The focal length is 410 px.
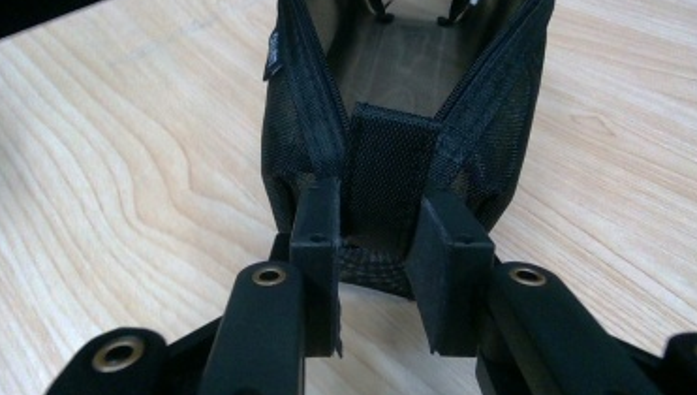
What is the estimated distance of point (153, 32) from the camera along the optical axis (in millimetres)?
264

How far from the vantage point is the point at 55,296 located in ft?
0.487

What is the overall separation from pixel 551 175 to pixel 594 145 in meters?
0.033

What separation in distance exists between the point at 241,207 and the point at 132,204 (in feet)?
0.160

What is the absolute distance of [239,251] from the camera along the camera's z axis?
16.1 centimetres

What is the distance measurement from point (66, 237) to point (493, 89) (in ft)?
0.560

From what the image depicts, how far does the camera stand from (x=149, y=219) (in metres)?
0.171

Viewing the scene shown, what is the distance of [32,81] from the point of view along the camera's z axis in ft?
0.758

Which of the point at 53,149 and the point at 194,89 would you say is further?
the point at 194,89

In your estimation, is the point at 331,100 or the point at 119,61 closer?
the point at 331,100

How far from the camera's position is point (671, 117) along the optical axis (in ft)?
0.695

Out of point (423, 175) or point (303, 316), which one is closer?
point (303, 316)

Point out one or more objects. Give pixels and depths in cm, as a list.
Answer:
- pouch (406,83): 22.1 cm

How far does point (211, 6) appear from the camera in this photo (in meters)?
0.285

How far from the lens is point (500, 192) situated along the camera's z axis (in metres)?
0.095

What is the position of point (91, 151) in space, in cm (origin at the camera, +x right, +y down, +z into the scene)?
(-12.7, -2.3, 19.6)

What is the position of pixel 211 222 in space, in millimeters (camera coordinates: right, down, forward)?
(-58, 11, 170)

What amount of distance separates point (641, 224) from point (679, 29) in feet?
0.571
